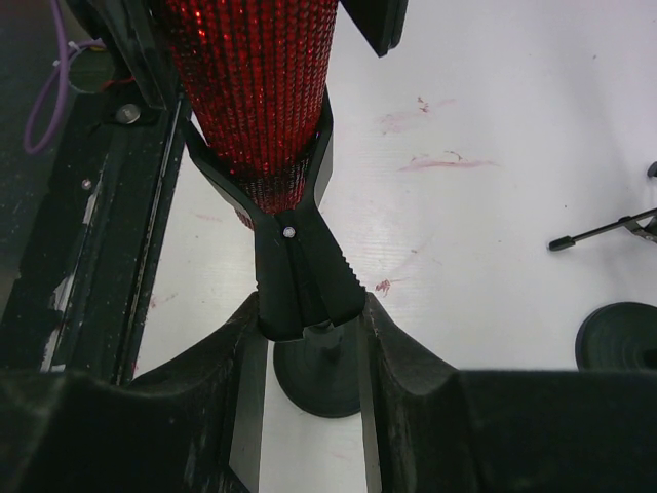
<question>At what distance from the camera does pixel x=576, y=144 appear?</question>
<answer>It's roughly 458 mm from the lens.</answer>
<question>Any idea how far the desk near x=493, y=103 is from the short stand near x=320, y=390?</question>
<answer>It's about 386 mm.</answer>
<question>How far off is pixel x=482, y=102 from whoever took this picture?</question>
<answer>Roughly 485 mm.</answer>
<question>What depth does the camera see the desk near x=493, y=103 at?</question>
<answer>About 484 mm from the camera.</answer>
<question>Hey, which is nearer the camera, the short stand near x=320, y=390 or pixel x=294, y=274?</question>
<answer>Pixel x=294, y=274, by the look of it.</answer>
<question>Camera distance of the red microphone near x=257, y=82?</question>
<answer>Looks like 94 mm.</answer>
